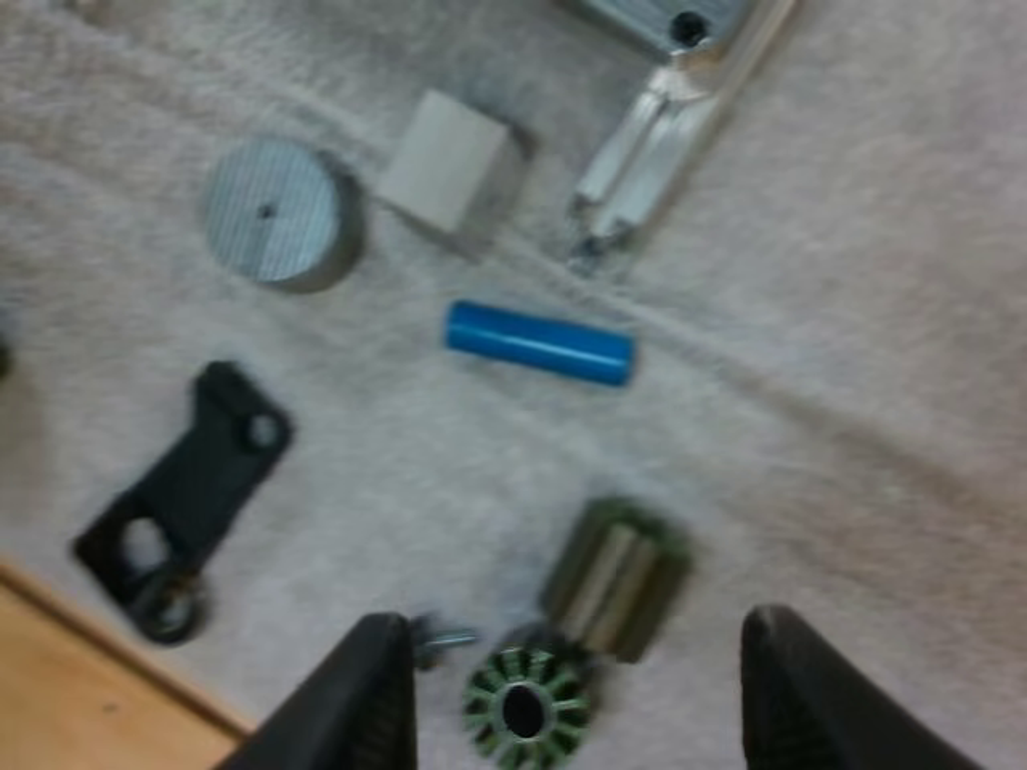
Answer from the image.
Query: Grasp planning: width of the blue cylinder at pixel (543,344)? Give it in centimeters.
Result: 1.7 cm
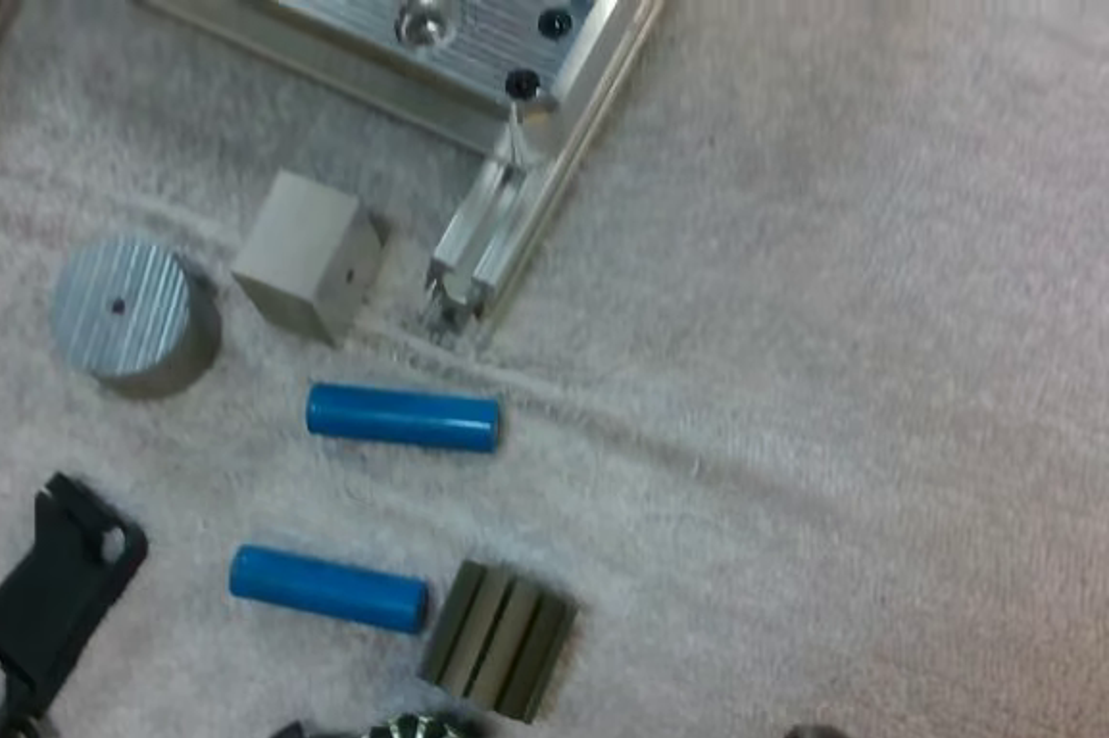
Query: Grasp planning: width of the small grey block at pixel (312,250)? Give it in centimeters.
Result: 4.5 cm
